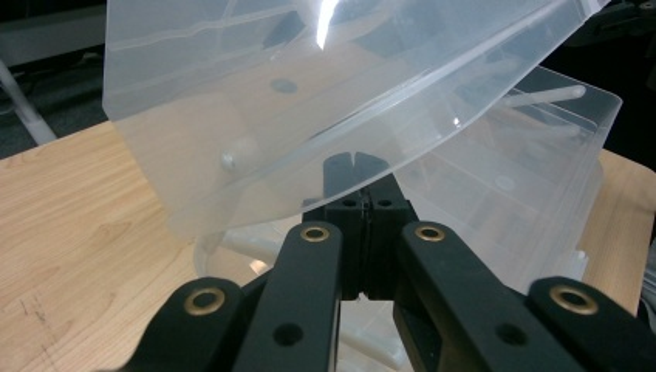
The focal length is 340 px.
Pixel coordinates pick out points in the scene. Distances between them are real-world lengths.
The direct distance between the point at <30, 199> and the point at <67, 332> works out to 168 mm.
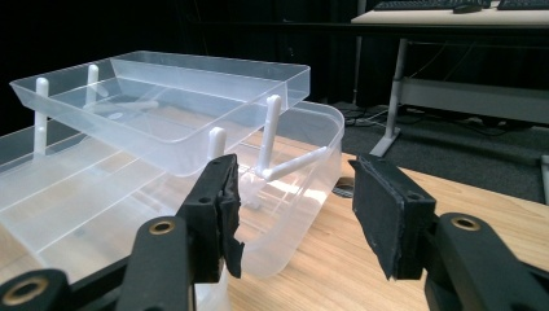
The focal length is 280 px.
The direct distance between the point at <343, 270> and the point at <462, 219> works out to 262 mm.
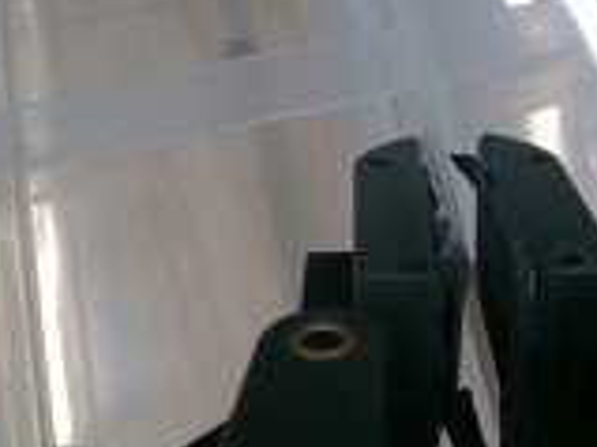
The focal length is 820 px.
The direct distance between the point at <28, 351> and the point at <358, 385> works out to 247 mm.
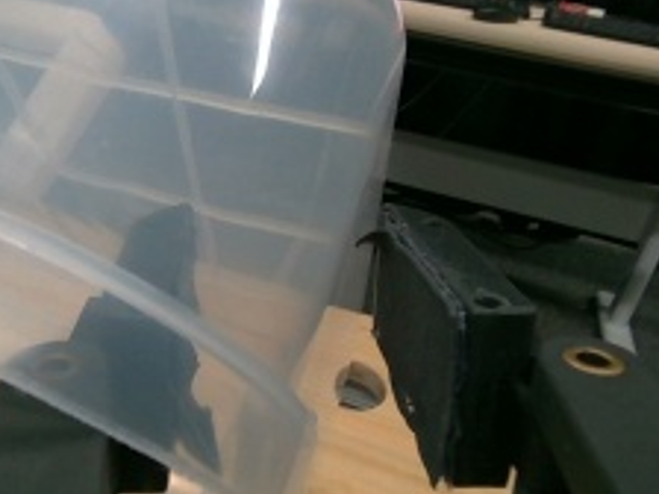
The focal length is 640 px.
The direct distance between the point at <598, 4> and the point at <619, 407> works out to 1740 mm.
